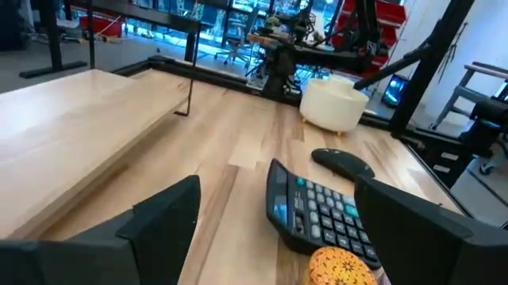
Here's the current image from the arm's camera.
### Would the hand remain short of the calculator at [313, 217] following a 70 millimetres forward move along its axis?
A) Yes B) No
A) Yes

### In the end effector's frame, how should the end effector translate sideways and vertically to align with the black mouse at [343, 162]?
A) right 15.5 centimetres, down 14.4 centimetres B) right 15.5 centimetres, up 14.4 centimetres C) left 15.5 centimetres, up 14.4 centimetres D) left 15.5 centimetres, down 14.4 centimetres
A) right 15.5 centimetres, down 14.4 centimetres

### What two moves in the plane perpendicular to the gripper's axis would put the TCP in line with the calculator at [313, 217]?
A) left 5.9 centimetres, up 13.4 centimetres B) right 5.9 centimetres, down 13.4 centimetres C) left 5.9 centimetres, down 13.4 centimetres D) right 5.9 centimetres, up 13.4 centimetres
B) right 5.9 centimetres, down 13.4 centimetres

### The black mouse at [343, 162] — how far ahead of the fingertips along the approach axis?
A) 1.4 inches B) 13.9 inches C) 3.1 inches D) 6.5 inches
B) 13.9 inches

